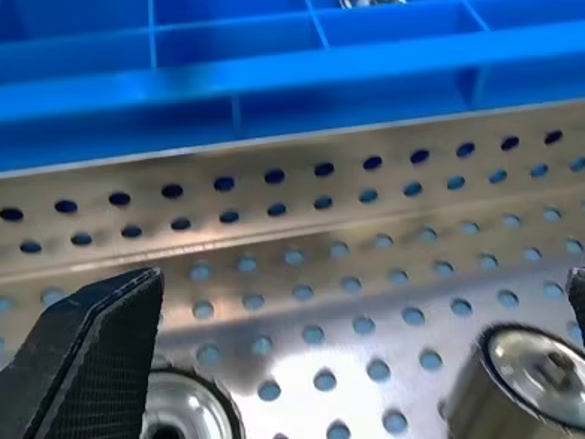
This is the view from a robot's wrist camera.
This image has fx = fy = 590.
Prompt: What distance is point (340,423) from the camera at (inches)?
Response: 5.9 inches.

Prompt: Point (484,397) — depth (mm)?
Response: 130 millimetres.

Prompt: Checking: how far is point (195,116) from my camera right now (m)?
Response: 0.160 metres.

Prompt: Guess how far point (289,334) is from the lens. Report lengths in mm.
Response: 169 millimetres.

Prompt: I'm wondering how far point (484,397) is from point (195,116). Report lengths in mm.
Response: 101 millimetres.

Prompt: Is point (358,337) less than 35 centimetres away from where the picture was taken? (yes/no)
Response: Yes.

